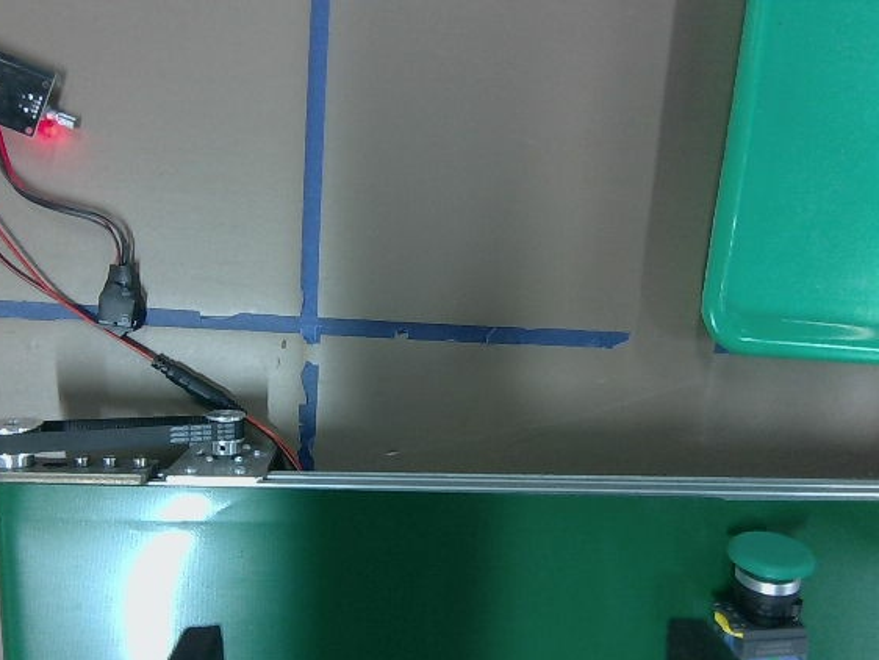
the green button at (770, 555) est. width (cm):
2.5
